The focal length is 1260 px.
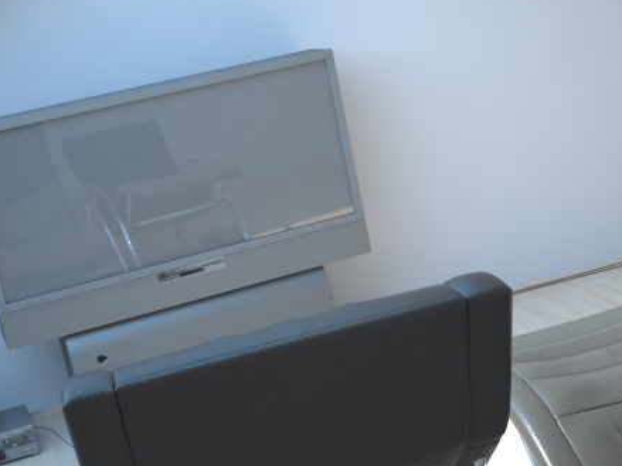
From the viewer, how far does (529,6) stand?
6272 millimetres

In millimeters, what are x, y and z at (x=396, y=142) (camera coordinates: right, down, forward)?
(422, -447, 6220)

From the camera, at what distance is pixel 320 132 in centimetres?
571

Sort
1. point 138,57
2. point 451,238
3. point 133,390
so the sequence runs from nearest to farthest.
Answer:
point 133,390 → point 138,57 → point 451,238

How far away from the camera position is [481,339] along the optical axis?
6.77 ft

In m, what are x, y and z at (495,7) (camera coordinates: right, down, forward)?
(0.91, -1.11, 6.23)

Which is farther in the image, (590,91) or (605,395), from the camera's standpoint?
(590,91)

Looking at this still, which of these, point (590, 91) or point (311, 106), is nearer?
point (311, 106)

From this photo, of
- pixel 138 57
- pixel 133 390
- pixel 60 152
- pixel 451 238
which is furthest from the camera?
pixel 451 238

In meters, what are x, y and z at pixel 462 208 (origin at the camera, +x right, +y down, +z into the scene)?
(0.77, -0.12, 6.35)

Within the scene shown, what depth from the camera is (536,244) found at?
648 centimetres

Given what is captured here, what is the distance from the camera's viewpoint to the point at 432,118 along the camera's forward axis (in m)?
6.25

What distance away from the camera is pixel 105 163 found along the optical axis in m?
5.42

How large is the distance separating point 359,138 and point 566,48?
117 cm

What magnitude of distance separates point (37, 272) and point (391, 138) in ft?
6.15

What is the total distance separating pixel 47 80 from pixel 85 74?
173 millimetres

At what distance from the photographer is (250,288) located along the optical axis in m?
5.70

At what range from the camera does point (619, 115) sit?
647 centimetres

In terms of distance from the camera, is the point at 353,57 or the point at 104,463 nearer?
the point at 104,463

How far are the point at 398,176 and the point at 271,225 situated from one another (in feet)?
2.84

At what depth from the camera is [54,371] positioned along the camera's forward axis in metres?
6.00

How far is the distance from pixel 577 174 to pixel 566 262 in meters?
0.46

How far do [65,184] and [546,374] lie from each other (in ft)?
9.23
